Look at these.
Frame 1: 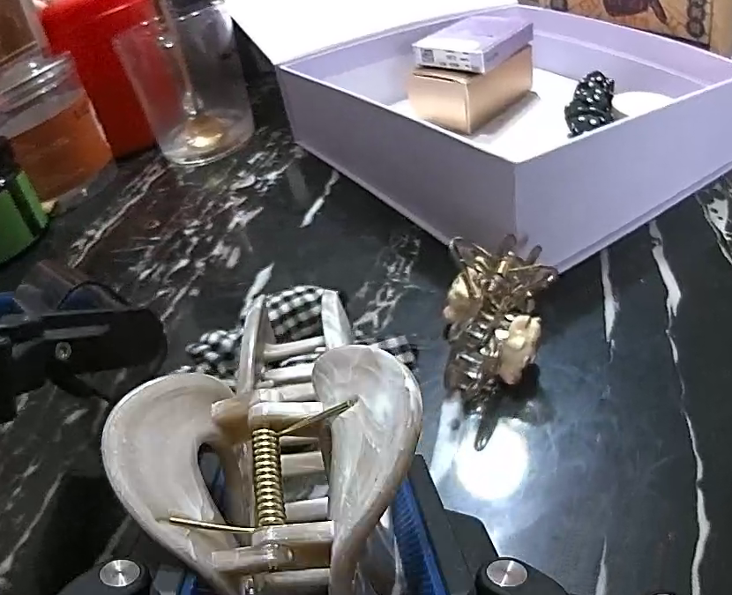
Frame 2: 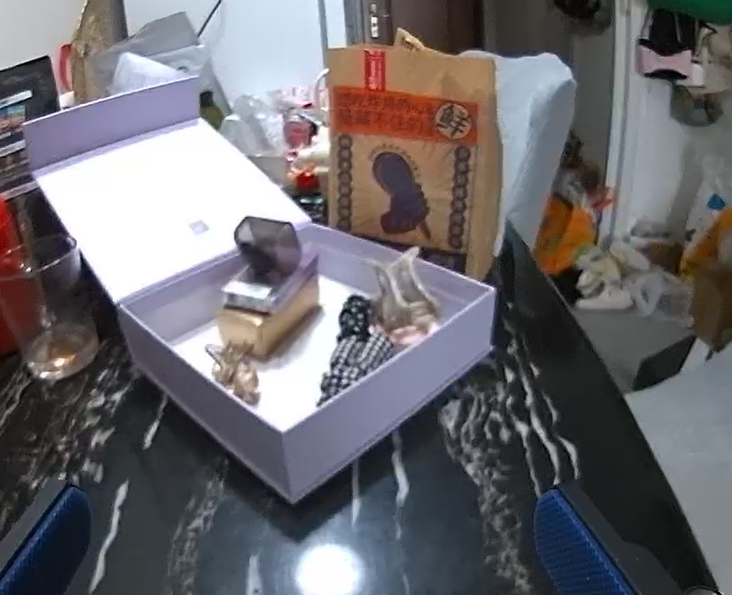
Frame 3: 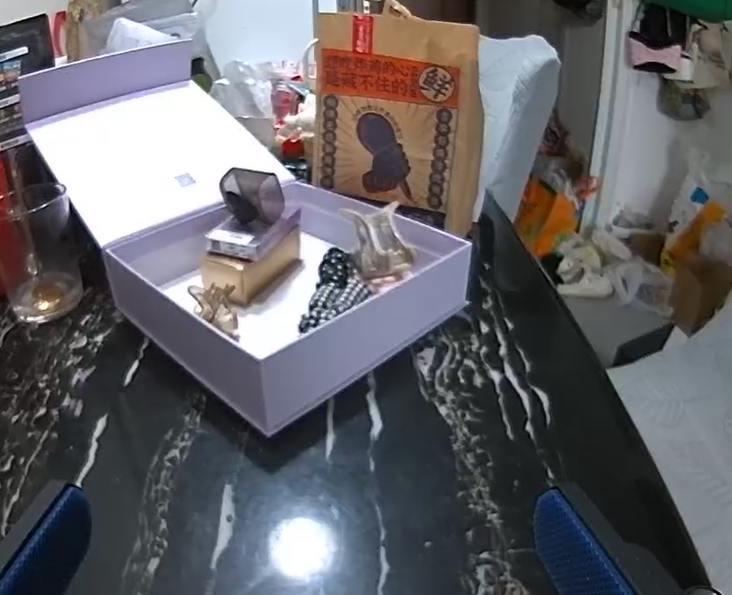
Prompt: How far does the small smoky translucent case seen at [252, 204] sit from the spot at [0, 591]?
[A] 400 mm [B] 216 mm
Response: A

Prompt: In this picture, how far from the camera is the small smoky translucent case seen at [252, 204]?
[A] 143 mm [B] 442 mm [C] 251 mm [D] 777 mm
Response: B

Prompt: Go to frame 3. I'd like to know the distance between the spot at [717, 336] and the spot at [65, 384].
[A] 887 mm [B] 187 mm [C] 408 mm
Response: A

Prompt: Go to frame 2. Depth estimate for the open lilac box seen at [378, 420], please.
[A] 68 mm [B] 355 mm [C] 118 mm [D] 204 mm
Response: B

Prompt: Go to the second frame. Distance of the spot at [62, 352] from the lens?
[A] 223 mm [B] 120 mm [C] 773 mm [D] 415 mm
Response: D

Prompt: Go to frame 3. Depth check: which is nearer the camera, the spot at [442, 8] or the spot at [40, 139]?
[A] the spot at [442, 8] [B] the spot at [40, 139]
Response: B

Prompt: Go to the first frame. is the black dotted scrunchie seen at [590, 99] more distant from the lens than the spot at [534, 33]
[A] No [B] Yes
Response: A

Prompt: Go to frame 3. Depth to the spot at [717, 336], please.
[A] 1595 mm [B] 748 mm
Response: B

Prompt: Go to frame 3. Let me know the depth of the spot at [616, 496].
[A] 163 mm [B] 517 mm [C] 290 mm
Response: C

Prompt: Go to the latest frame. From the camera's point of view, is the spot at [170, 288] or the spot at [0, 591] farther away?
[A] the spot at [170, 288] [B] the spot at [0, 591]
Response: A

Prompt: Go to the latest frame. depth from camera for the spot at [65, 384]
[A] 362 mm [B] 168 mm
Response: A

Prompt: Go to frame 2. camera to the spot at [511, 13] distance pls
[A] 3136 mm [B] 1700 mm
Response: A

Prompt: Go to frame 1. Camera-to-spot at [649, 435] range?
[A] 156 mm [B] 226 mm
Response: A

